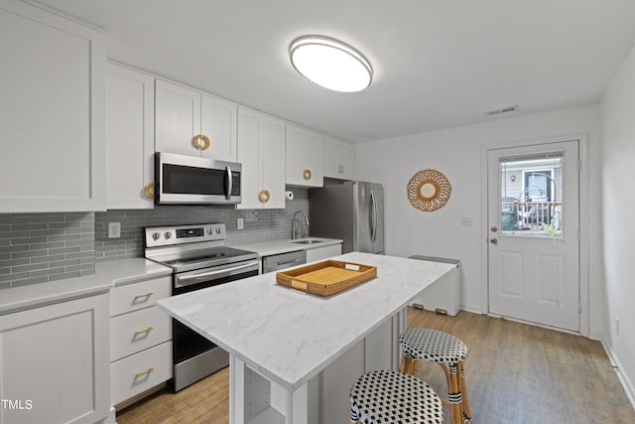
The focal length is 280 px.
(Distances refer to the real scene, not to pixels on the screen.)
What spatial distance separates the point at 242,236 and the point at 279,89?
160cm

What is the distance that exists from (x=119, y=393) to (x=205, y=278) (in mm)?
822

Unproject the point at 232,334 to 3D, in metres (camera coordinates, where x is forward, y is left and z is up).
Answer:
(0.89, 0.27, -0.38)

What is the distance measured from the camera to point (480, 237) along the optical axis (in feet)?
11.3

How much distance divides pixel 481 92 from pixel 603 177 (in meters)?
1.37

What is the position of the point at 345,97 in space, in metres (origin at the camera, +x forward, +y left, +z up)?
(2.63, -0.26, 1.06)

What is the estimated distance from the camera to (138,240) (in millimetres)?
2320

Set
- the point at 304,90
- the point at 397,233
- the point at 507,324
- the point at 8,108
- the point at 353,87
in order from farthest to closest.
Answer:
the point at 397,233 → the point at 507,324 → the point at 304,90 → the point at 353,87 → the point at 8,108

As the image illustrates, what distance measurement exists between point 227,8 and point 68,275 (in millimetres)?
1792

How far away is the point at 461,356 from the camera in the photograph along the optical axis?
54.9 inches

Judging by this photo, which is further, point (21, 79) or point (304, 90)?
point (304, 90)

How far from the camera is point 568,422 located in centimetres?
171

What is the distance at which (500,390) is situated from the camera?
2020 mm

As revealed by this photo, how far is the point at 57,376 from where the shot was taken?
145 cm

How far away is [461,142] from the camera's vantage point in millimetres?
3570

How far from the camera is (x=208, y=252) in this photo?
259 centimetres

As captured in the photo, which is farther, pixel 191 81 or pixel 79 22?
pixel 191 81

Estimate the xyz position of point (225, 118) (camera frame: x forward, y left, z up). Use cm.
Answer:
(263, 85, 86)

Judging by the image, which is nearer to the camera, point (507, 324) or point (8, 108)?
point (8, 108)

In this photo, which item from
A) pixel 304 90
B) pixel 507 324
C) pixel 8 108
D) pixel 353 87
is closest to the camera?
pixel 8 108

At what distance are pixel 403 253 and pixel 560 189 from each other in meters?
1.88

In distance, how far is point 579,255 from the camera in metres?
2.90

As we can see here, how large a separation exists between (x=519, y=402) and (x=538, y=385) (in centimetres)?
31
